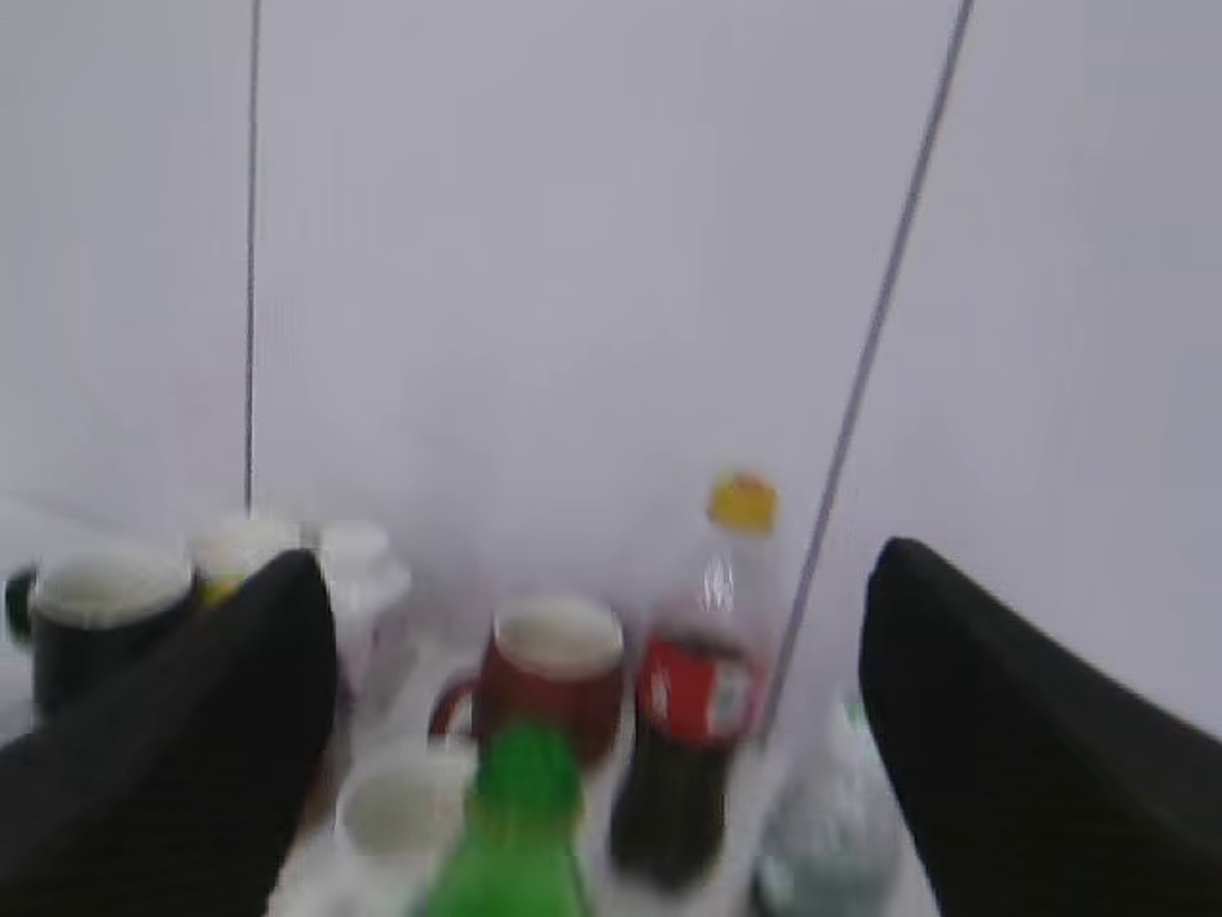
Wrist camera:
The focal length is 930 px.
The real-world width of the cola bottle seen at (x=701, y=679) is close to 5.6 cm.
When the red mug seen at (x=554, y=658) and the green bottle seen at (x=510, y=868) are compared by camera distance, the farther is the red mug.
